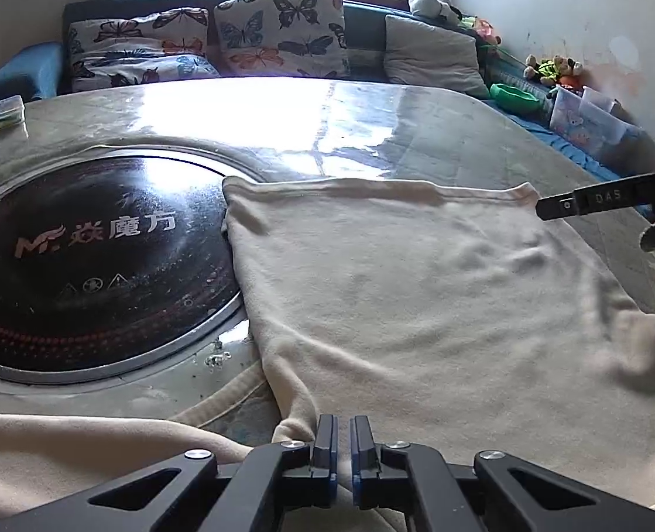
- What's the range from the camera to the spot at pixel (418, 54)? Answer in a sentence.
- I'd estimate 2113 millimetres.
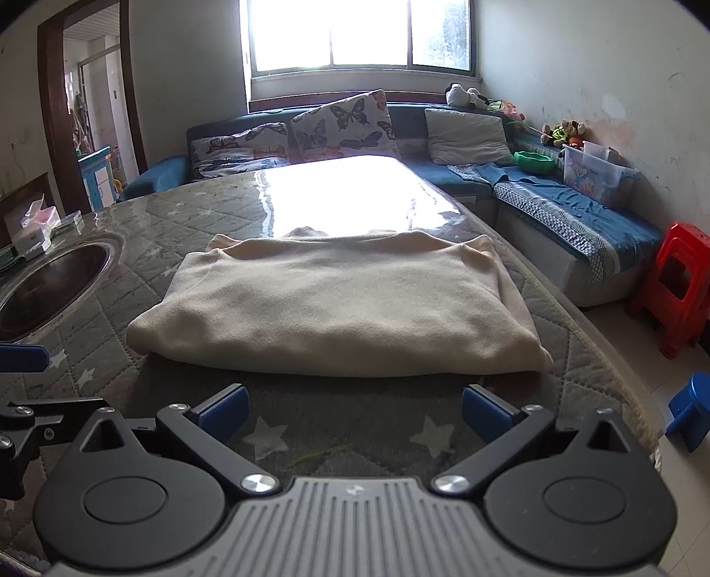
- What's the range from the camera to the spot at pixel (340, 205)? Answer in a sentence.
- I'd estimate 424 millimetres.
